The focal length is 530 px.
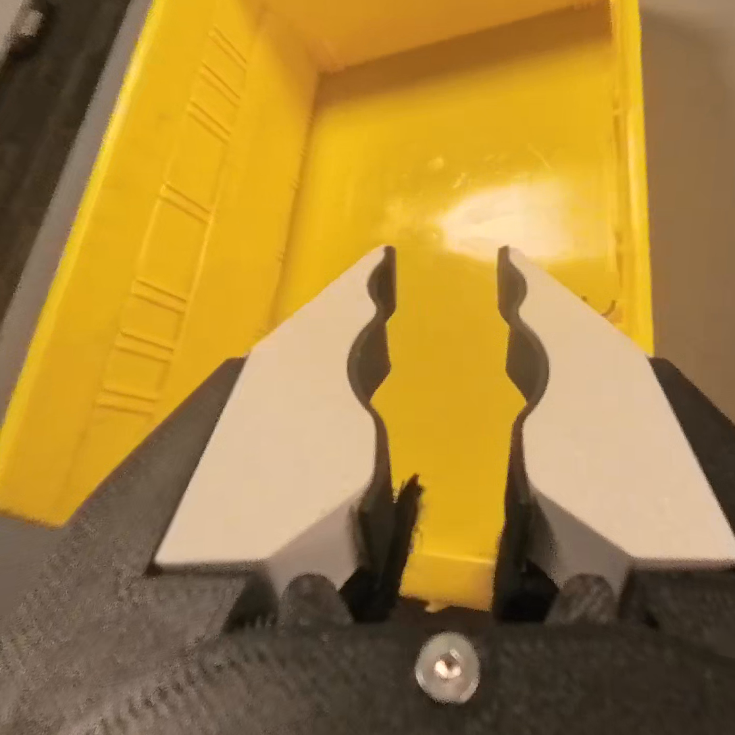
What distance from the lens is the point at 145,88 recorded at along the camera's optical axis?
243mm

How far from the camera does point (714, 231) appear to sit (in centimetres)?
18.9

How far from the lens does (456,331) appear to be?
241 millimetres

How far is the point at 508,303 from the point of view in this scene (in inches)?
4.96

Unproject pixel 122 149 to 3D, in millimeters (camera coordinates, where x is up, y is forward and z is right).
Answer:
(95, 236, -101)

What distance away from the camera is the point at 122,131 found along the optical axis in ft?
0.773

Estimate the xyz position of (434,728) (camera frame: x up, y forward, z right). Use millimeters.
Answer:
(-31, 50, 7)

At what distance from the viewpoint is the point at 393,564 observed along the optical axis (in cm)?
21.8

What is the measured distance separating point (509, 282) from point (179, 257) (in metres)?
0.184

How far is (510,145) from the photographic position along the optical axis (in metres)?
0.247

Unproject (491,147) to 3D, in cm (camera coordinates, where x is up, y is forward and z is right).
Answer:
(11.4, 25.3, 6.5)

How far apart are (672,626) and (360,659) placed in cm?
3.3

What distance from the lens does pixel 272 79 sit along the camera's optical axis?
30.1 centimetres

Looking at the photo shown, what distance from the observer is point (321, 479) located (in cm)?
7.7
